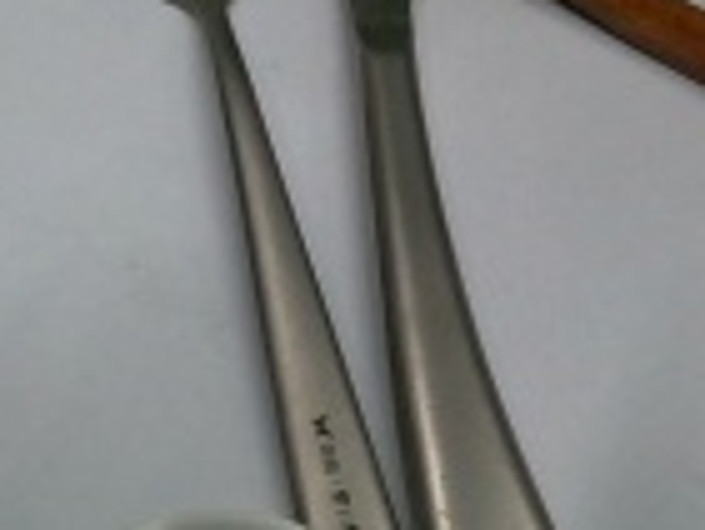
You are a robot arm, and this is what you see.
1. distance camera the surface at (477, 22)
Estimated at 21.3cm.
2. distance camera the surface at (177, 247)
Estimated at 17.4cm.
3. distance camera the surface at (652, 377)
Estimated at 16.6cm.
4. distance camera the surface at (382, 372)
Estimated at 16.1cm.
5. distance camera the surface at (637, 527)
Estimated at 15.1cm.
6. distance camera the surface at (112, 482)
Estimated at 14.9cm.
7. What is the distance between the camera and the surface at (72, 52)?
The depth is 20.0cm.
